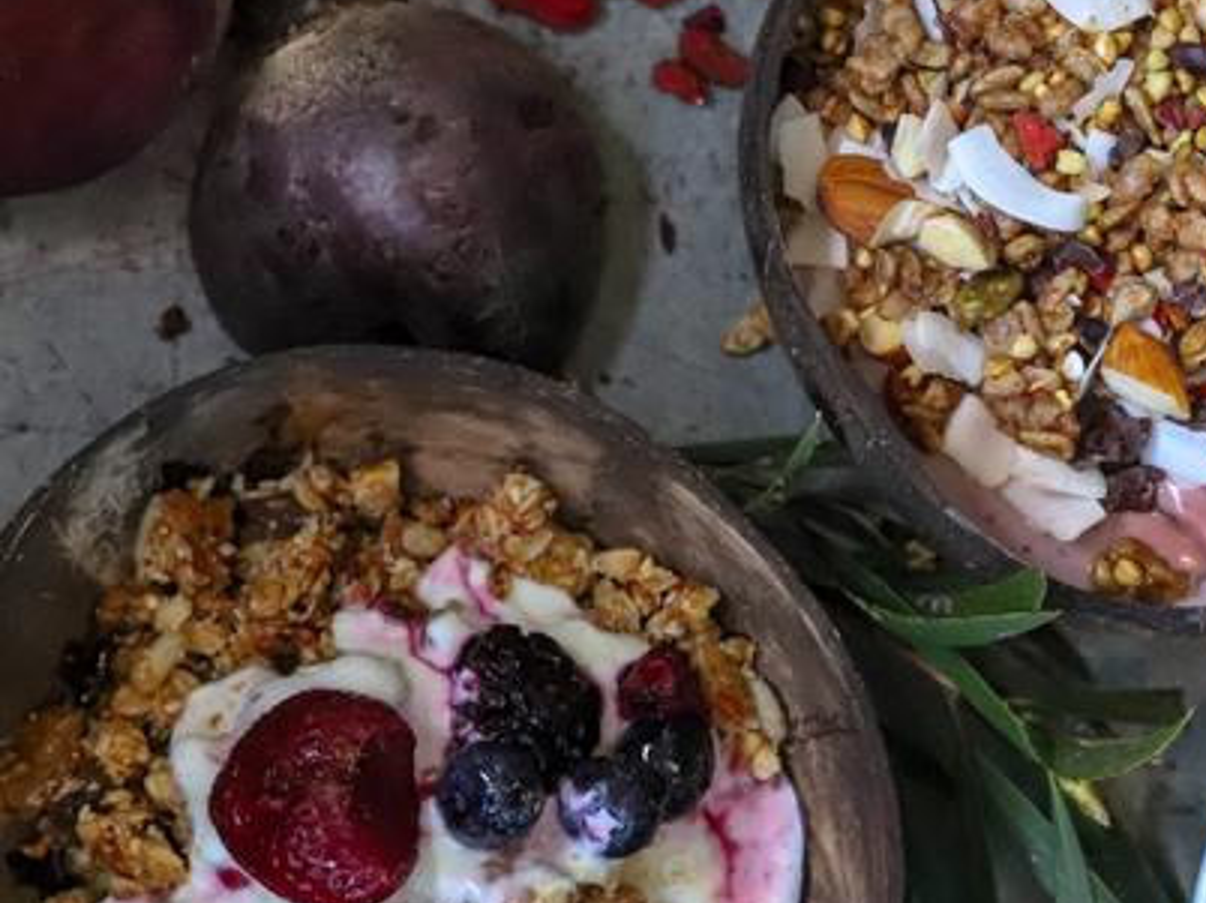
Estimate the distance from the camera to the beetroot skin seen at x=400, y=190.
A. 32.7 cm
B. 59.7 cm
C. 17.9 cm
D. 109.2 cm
B
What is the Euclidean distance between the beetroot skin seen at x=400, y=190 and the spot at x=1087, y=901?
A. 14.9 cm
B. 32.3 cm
A
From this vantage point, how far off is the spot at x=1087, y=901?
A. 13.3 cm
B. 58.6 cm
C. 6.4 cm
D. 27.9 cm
B
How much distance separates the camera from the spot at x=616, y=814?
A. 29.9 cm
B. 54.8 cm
B
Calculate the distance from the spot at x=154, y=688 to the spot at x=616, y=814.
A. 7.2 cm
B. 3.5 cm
A
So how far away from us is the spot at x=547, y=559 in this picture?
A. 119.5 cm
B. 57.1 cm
B
